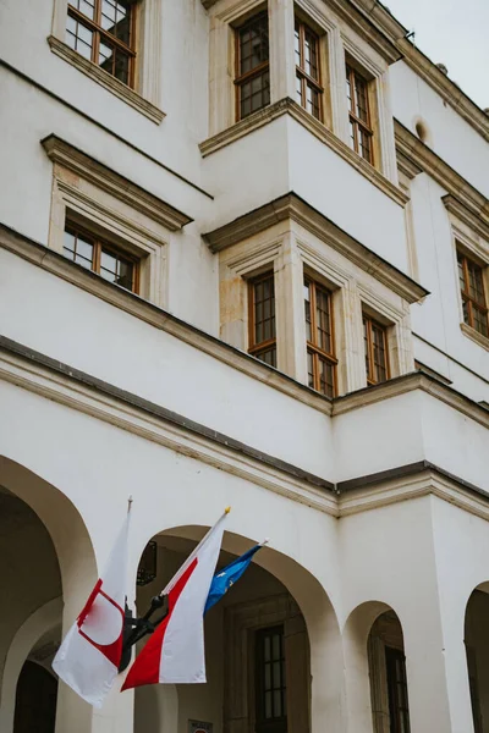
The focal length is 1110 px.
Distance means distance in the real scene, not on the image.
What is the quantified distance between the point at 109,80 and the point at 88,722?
9.21 meters

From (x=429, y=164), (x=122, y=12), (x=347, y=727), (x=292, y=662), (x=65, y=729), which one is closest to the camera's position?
(x=65, y=729)

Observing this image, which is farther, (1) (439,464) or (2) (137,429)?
(1) (439,464)

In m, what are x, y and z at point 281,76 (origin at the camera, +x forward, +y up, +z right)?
(15.77, 4.12, 0.53)

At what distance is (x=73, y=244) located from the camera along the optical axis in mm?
13992

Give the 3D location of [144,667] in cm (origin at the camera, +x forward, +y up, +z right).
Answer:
(871, -236, -78)

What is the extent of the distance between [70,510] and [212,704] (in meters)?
5.54

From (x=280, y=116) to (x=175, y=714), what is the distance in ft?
26.5

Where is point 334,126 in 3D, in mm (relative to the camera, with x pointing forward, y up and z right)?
(16500, 3566, 1334)

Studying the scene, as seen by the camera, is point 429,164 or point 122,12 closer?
point 122,12

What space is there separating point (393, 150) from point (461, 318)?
4.21m

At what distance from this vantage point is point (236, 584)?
14562mm

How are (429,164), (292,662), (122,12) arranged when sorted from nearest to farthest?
1. (292,662)
2. (122,12)
3. (429,164)

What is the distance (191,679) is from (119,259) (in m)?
7.31

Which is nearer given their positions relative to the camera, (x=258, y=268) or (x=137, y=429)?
(x=137, y=429)

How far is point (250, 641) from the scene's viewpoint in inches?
572

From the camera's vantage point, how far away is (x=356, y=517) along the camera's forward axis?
491 inches

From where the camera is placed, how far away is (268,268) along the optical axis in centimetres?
1489

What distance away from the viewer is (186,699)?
1372cm

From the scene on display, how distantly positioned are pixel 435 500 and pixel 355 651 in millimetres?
1838

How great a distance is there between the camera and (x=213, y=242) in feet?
51.1

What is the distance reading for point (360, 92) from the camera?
1800cm

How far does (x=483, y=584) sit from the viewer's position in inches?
495
